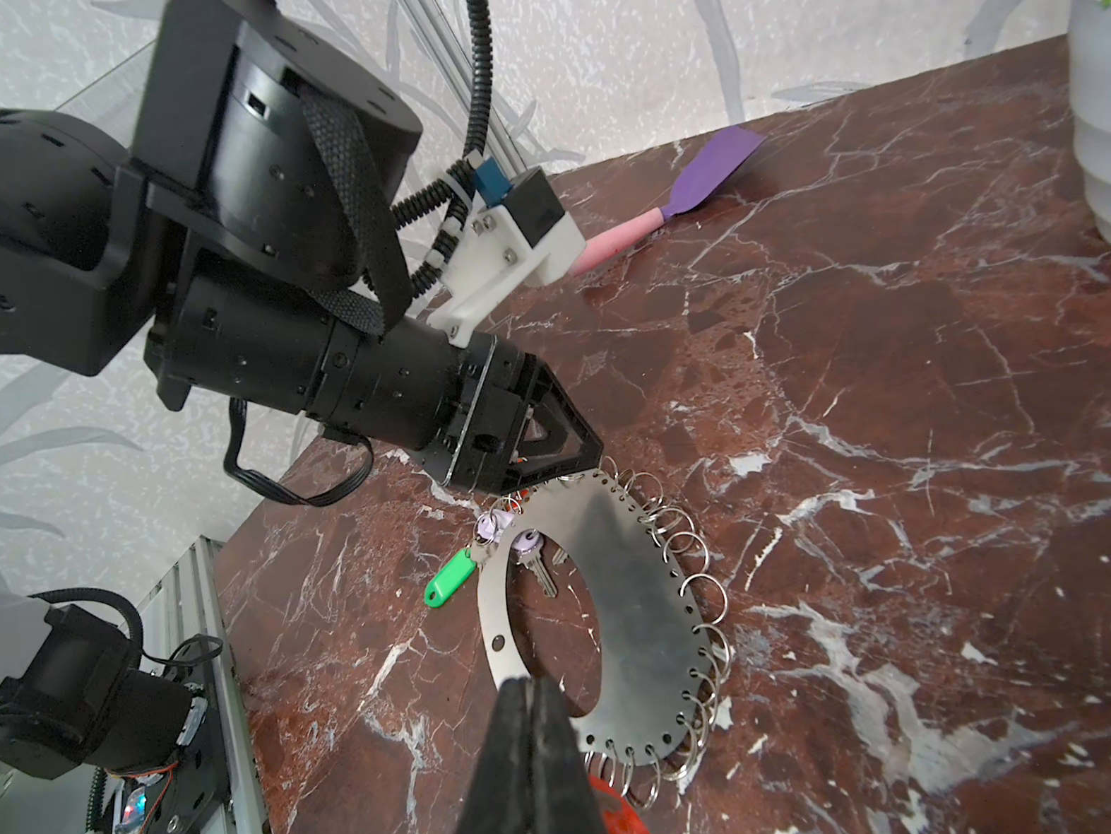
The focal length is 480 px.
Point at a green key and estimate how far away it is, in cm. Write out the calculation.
Pixel: (458, 570)
Opposite edges: (426, 603), (470, 557)
Span in pixels = √((470 - 426)² + (603 - 557)²) = 64 px
Actual span ≈ 4.5 cm
Depth = focal length · actual span / span in pixels = 480 · 4.5 / 64 = 33.8 cm
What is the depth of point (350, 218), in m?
0.15
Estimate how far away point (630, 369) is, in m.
0.38
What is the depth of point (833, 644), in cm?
20.2
